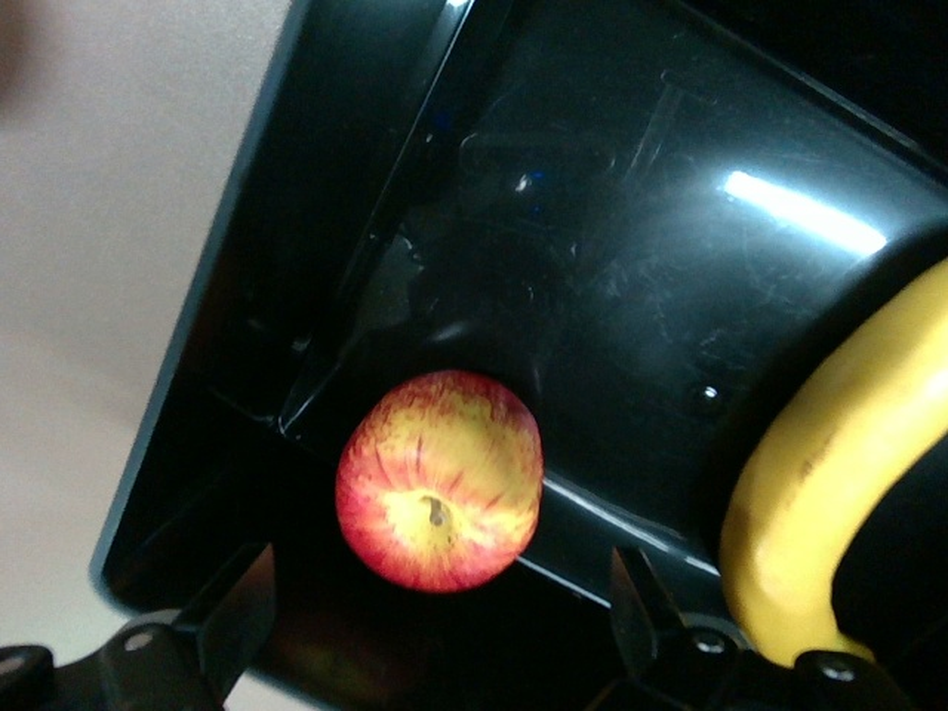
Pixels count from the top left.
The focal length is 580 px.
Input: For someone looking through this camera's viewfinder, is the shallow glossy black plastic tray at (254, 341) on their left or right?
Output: Left
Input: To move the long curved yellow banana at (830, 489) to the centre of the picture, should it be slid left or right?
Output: Left
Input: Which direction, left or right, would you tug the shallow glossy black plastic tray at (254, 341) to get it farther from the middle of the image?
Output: Left
